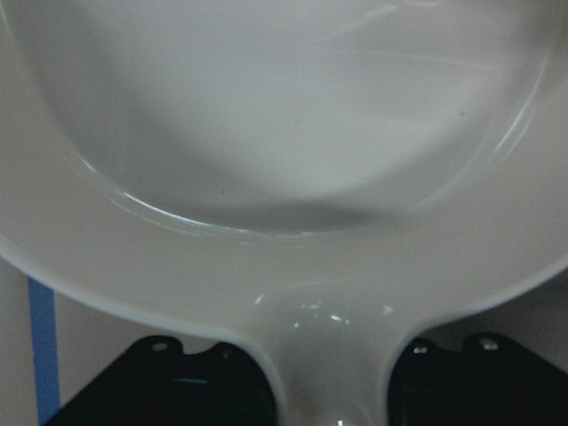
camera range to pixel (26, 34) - 12.1 cm.
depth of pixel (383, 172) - 16.5 cm.
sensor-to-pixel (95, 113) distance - 13.2 cm.
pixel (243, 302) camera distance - 10.8 cm.
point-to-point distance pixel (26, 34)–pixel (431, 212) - 15.3 cm.
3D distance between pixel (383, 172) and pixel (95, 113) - 10.6 cm.
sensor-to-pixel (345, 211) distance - 16.9 cm.
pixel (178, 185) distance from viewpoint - 16.1 cm.
